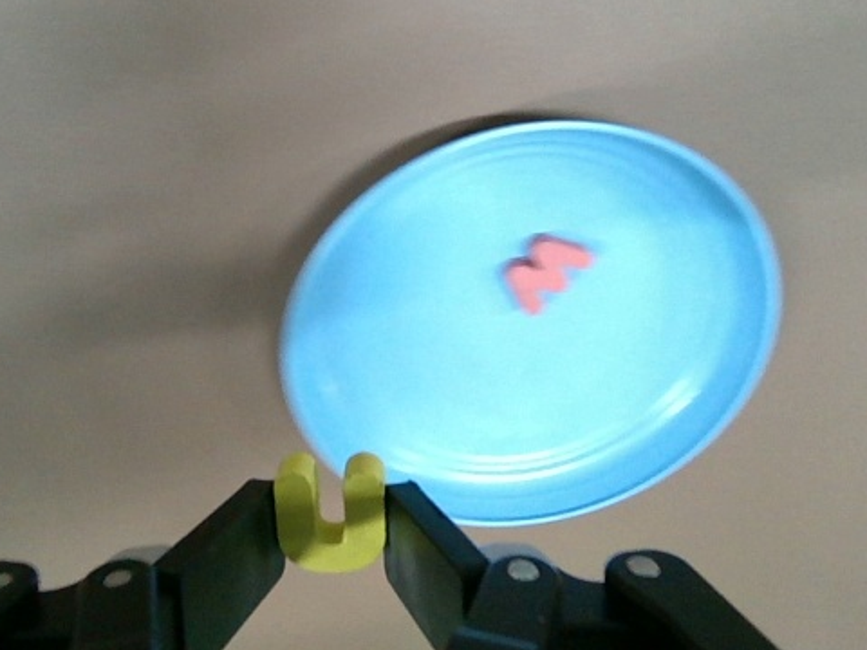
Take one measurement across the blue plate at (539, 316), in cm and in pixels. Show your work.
Physical size ≈ 19.8 cm
Edge pixels: (285, 384), (777, 261)
Size in pixels = sqrt((777 - 285)^2 + (384 - 261)^2) = 507 px
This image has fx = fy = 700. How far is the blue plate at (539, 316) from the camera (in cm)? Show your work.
Depth = focal length * physical size / size in pixels = 700 * 19.8 / 507 = 27.3 cm
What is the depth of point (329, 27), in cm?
24.0
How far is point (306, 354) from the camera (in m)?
0.284
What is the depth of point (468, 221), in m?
0.273
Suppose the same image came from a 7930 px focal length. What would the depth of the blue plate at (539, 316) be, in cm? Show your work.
Depth = focal length * physical size / size in pixels = 7930 * 19.8 / 507 = 309.7 cm
